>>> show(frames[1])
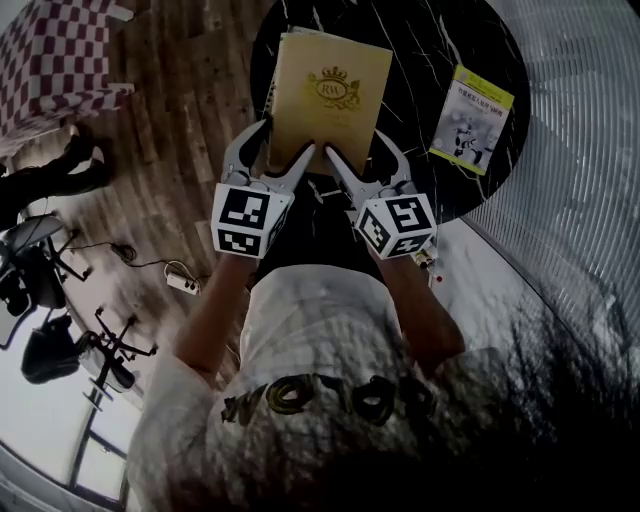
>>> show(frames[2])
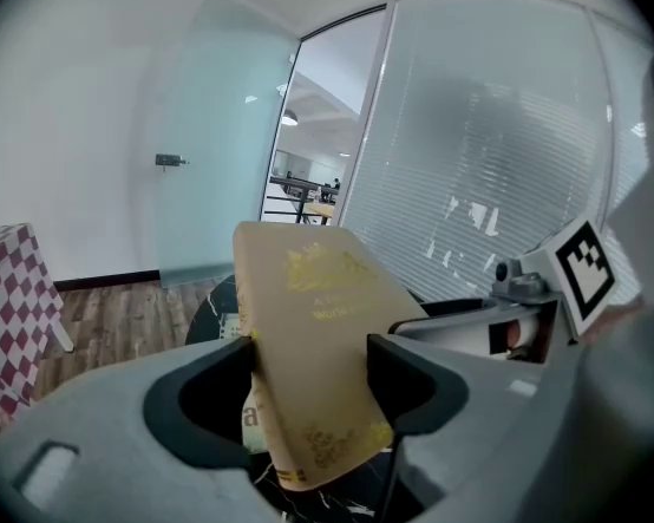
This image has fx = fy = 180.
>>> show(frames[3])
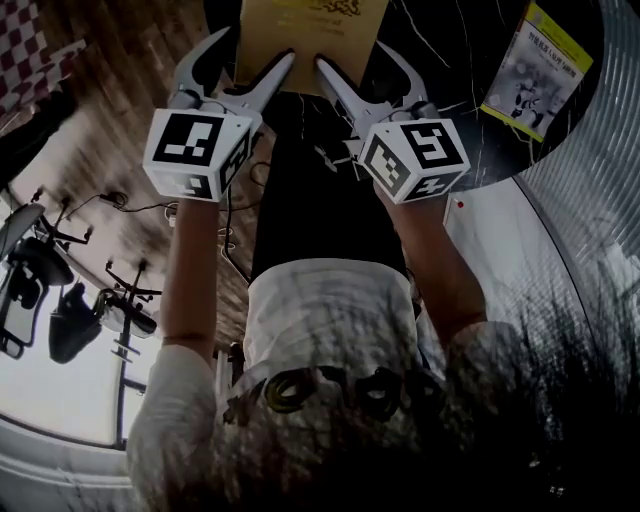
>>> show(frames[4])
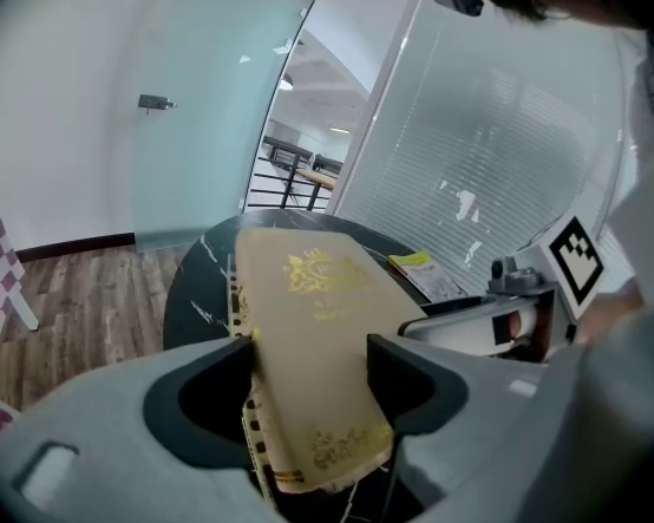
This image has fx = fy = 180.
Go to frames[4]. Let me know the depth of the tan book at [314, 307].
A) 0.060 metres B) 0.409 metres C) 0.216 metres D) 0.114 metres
D) 0.114 metres

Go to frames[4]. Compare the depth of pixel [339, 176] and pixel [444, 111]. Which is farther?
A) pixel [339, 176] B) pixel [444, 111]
A) pixel [339, 176]

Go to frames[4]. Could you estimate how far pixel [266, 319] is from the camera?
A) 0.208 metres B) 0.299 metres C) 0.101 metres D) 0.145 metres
C) 0.101 metres

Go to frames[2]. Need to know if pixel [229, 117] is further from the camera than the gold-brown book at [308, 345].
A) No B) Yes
B) Yes

